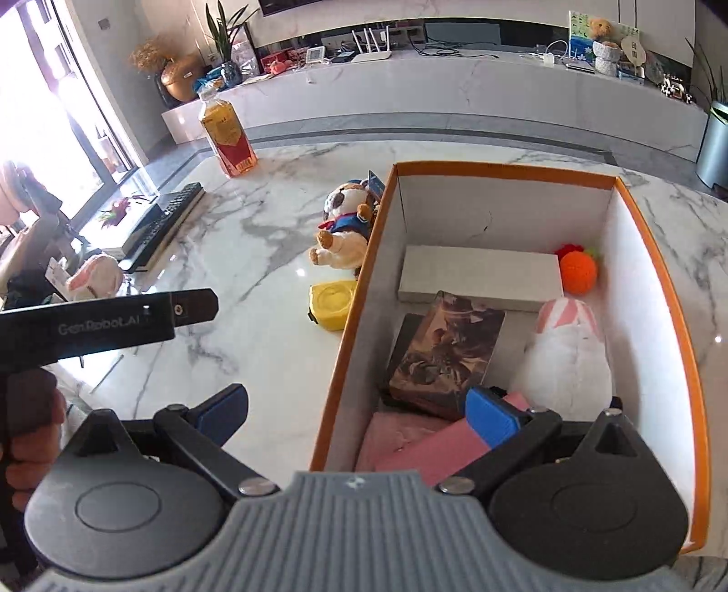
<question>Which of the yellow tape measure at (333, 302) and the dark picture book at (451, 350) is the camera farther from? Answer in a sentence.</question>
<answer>Between the yellow tape measure at (333, 302) and the dark picture book at (451, 350), the object deeper in the scene is the yellow tape measure.</answer>
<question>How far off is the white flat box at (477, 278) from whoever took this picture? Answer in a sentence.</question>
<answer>Looking through the camera, the white flat box at (477, 278) is about 29.1 cm away.</answer>
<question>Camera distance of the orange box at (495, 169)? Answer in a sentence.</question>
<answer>In this image, the depth of the orange box at (495, 169) is roughly 26.2 cm.</answer>
